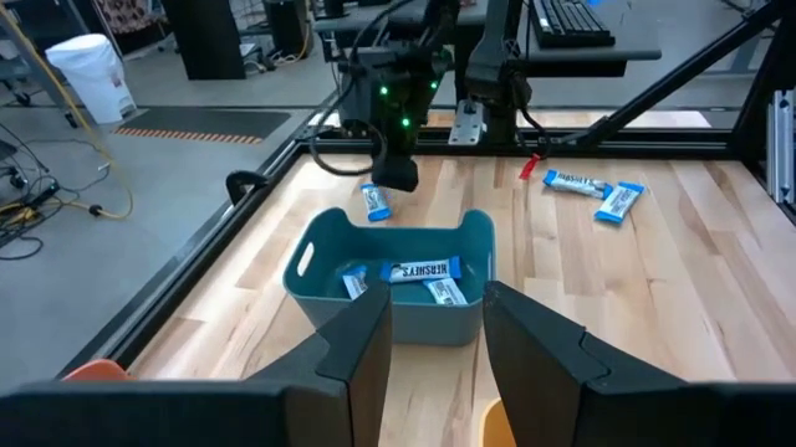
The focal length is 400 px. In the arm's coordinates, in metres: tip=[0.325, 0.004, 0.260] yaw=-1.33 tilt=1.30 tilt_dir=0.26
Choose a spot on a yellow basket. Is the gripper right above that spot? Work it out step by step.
Yellow basket: pixel (495, 428)
Going straight down, the gripper lands: below the picture
Error right in the picture ≈ 0.039 m
Error up in the picture ≈ 0.065 m
Picture right, in the arm's axes = (cos(yaw), sin(yaw)) = (cos(-1.33), sin(-1.33)) = (0.238, -0.971)
Picture up, in the arm's axes = (-sin(yaw), cos(yaw)) = (0.971, 0.238)
Move = error right * picture right + error up * picture up = 0.039 * (0.238, -0.971) + 0.065 * (0.971, 0.238) = (0.072, -0.022) m
Goal = tip + move = (0.325, 0.004) + (0.072, -0.022) = (0.397, -0.018) m
Distance to move = sqrt(0.072^2 + (-0.022)^2) = 0.075 m
Lined up (within 0.02 m)? 0.075 >= 0.02, so no
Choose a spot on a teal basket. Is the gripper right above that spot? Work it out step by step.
Teal basket: pixel (350, 246)
Going straight down, the gripper lands: below the picture
Error right in the picture ≈ -0.092 m
Error up in the picture ≈ 0.310 m
Picture right, in the arm's axes = (cos(yaw), sin(yaw)) = (cos(-1.33), sin(-1.33)) = (0.238, -0.971)
Picture up, in the arm's axes = (-sin(yaw), cos(yaw)) = (0.971, 0.238)
Move = error right * picture right + error up * picture up = -0.092 * (0.238, -0.971) + 0.310 * (0.971, 0.238) = (0.279, 0.163) m
Goal = tip + move = (0.325, 0.004) + (0.279, 0.163) = (0.604, 0.167) m
Distance to move = sqrt(0.279^2 + 0.163^2) = 0.323 m
Lined up (within 0.02 m)? 0.323 >= 0.02, so no
